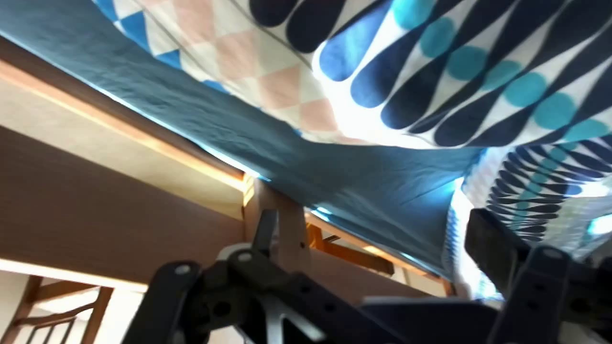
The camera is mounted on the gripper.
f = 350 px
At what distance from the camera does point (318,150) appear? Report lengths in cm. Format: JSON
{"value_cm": 53.6}
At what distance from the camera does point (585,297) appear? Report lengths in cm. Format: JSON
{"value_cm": 11.1}
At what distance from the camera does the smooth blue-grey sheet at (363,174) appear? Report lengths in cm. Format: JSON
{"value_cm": 61.3}
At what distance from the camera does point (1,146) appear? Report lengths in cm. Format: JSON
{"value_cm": 33.7}
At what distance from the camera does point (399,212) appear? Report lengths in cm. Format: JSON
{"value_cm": 75.6}
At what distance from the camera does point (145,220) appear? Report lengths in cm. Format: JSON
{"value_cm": 44.1}
